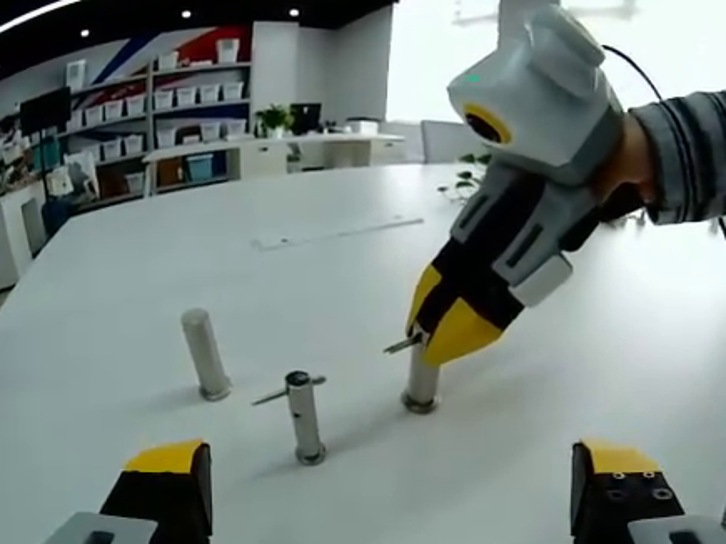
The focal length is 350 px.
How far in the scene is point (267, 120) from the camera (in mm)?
2973

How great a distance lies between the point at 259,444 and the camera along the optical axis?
0.631 ft

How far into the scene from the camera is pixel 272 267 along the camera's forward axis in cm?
43.2

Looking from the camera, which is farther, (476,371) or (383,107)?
(383,107)

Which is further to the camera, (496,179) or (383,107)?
(383,107)

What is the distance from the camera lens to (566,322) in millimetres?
323

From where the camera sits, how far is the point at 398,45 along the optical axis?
3.740m

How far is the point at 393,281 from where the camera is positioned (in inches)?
15.82

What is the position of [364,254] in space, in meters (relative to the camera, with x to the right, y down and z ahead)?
(0.002, -0.024, 0.474)

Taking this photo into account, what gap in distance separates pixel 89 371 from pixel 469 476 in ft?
1.027

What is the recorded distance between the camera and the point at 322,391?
239 millimetres

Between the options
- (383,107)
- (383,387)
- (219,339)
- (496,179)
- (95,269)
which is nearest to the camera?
(496,179)

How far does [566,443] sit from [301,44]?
5.856 meters

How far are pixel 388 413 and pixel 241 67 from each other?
5249 mm

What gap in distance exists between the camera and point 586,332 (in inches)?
12.01

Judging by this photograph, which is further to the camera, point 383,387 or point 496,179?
point 383,387

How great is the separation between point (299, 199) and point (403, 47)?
3.937 meters

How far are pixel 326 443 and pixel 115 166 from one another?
5246 millimetres

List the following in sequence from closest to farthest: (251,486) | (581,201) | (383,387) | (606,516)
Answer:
(606,516), (581,201), (251,486), (383,387)

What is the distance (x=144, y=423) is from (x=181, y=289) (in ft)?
0.676

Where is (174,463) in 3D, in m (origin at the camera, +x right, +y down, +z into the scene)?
(-0.055, 0.053, 0.079)

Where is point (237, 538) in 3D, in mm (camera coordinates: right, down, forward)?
(-66, 133, 133)

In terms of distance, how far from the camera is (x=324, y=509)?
0.154m
